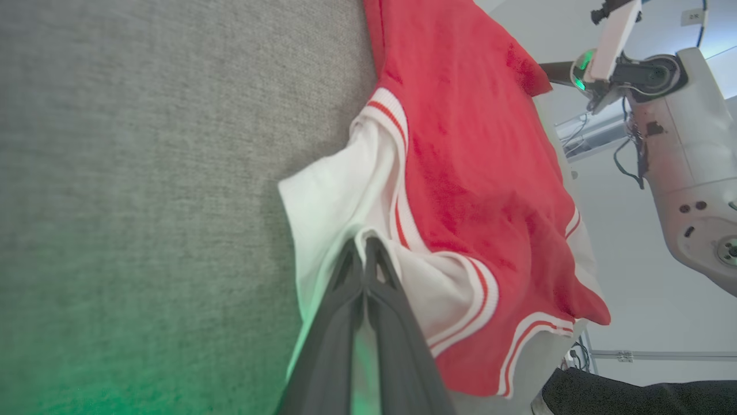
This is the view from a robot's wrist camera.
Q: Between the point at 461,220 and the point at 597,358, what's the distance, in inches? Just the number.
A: 58.4
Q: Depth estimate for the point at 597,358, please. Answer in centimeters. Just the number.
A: 112.9
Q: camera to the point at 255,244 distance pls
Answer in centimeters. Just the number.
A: 9.5
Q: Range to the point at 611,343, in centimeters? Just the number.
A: 110.1
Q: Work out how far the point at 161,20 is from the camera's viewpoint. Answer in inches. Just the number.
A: 3.4
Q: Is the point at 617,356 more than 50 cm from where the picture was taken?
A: Yes
